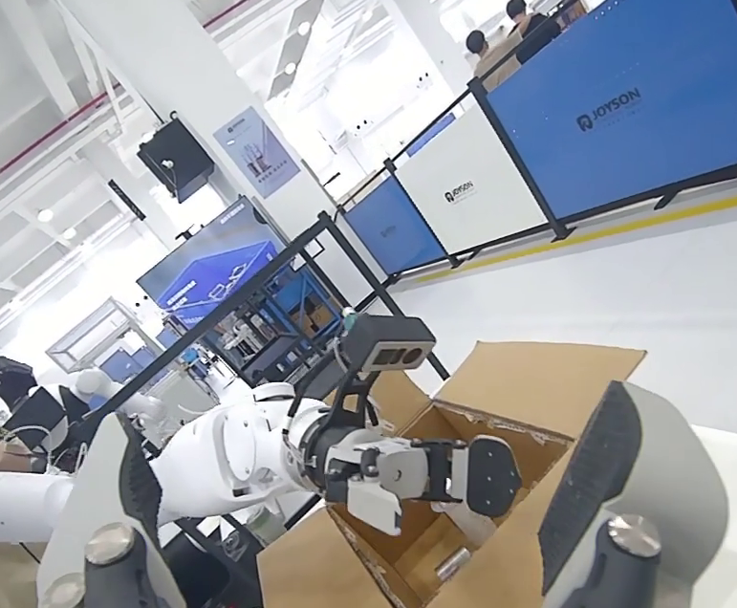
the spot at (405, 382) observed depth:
0.71 meters
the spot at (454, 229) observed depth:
4.24 meters
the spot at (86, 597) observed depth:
0.07 meters
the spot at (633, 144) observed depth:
2.54 meters
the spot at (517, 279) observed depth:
3.19 meters
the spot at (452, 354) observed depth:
2.88 meters
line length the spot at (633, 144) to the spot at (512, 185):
0.96 meters
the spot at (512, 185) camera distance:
3.41 meters
